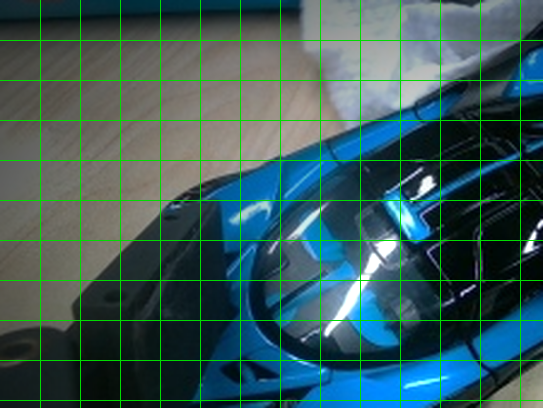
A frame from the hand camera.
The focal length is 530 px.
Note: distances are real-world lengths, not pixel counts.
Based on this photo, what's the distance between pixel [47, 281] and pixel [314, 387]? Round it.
3 inches
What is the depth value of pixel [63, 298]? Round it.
5 inches
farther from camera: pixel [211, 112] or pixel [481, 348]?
pixel [211, 112]
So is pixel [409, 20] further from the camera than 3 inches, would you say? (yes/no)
yes
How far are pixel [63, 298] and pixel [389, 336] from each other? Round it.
3 inches
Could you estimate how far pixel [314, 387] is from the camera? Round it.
4 inches
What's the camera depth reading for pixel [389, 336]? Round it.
4 inches
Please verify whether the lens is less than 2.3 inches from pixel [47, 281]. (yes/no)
no
